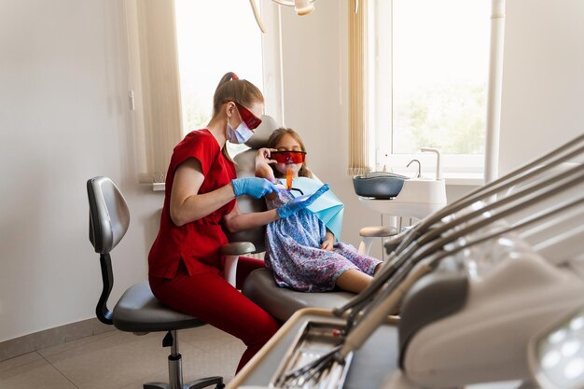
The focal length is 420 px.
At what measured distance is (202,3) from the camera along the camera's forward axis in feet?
8.77

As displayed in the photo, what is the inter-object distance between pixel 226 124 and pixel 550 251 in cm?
151

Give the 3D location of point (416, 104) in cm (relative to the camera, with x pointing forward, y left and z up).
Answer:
(290, -87, 62)

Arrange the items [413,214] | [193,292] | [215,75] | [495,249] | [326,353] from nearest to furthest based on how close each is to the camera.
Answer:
[495,249] < [326,353] < [193,292] < [413,214] < [215,75]

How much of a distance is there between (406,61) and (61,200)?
2359mm

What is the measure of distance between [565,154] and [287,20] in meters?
2.83

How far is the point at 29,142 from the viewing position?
218 centimetres

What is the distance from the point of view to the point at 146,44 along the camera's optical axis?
93.7 inches

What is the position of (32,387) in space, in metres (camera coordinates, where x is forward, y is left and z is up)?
(1.95, 1.22, -0.91)

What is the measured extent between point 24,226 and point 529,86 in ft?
9.11

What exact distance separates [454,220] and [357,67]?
2512mm

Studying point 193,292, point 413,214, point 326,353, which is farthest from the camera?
point 413,214

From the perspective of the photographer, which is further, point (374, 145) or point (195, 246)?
point (374, 145)

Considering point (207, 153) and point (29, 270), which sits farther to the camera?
point (29, 270)

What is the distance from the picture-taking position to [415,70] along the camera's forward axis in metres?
2.87

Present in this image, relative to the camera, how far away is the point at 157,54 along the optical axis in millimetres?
2395

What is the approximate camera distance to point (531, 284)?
1.10 ft

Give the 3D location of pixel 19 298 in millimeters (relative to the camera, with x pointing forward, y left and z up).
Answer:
(2195, 1440, -546)

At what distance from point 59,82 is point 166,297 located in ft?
4.83

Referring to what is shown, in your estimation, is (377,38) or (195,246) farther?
(377,38)

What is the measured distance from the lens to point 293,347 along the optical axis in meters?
0.64

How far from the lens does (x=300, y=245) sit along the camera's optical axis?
172 centimetres

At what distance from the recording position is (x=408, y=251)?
487 mm
